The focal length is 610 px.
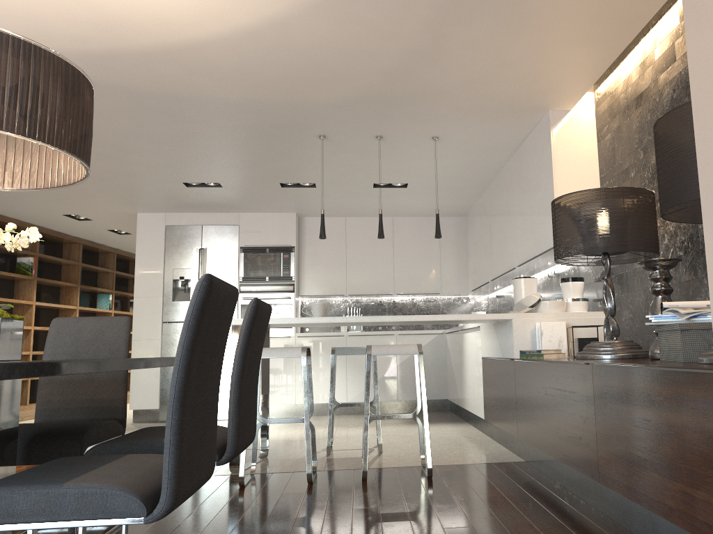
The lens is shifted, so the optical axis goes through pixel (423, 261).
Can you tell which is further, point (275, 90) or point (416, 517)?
point (275, 90)

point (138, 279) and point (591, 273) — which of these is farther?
point (138, 279)

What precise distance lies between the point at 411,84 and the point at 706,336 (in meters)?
2.48

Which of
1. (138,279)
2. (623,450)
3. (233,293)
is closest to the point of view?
(233,293)

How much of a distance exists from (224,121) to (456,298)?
176 inches

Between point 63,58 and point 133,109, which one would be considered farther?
point 133,109

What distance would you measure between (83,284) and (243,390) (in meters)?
8.64

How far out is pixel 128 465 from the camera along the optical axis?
1.58m

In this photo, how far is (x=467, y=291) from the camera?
8.00 m

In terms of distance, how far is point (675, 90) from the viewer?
11.2 feet

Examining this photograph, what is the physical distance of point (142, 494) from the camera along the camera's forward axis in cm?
139

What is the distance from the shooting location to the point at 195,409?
151 centimetres

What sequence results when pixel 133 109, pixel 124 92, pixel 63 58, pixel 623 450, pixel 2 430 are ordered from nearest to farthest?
1. pixel 63 58
2. pixel 2 430
3. pixel 623 450
4. pixel 124 92
5. pixel 133 109

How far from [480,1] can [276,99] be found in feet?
5.68

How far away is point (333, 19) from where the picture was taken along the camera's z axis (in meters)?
3.23

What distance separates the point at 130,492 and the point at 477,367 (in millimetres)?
4380

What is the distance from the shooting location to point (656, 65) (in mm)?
3621

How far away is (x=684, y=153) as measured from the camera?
2.19 metres

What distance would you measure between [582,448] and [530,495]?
1.45 feet

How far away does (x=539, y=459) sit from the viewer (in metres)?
3.81

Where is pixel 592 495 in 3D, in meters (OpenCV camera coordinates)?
(0.81, 1.12, 2.93)

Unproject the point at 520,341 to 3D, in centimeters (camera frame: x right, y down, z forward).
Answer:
(67, 56, 426)

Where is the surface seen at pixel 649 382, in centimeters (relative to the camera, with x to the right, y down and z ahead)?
(83, 45, 226)
